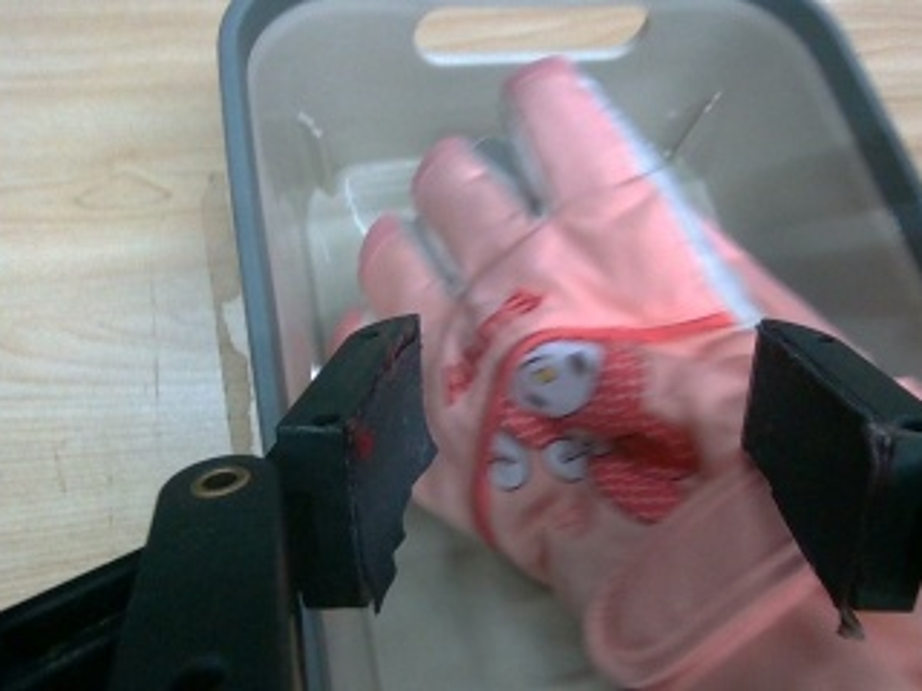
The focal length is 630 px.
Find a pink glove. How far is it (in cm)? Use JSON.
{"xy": [592, 303], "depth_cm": 11.8}
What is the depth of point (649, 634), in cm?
9.5
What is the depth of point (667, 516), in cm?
9.9
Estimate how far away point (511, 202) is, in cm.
14.9
